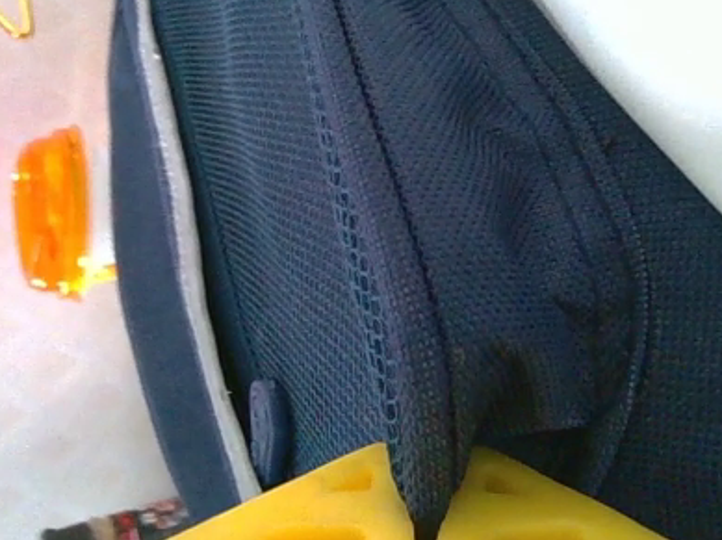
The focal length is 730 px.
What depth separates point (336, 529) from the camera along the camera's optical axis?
74 millimetres

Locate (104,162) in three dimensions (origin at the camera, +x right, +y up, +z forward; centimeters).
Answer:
(-13.9, 5.9, 40.5)

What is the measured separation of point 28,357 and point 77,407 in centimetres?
5.6

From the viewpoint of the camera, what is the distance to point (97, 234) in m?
0.408

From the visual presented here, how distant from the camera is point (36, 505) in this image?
0.597 m

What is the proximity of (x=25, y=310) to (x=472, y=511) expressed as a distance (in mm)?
555

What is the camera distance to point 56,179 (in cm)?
40.1

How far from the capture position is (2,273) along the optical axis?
1.819ft

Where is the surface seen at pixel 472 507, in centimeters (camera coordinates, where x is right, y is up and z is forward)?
(1.1, -2.4, 7.6)

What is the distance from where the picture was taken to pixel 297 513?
0.248 ft

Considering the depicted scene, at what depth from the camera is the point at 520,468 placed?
0.084 meters

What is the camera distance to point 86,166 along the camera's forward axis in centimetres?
40.1

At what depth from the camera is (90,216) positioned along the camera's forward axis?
404mm

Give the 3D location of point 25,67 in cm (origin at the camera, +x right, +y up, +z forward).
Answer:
(-24.3, 14.7, 53.7)

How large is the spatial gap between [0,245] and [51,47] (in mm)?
150
